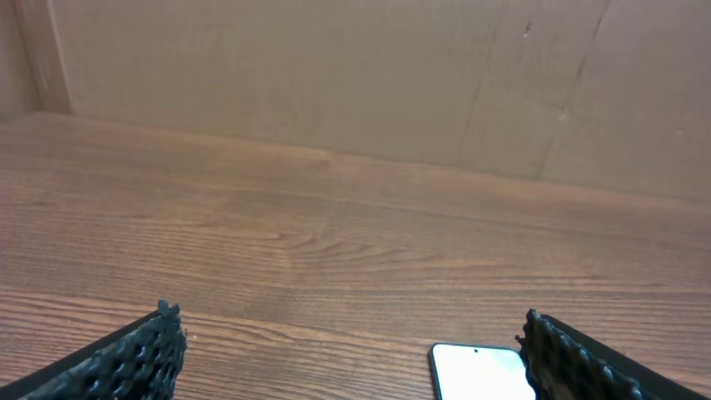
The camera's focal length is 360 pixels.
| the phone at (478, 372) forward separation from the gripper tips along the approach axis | 11.8 centimetres. |
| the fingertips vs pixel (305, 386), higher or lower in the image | Higher. |
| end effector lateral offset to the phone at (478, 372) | 9.4 centimetres right. |
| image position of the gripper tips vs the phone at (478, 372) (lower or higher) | Higher. |
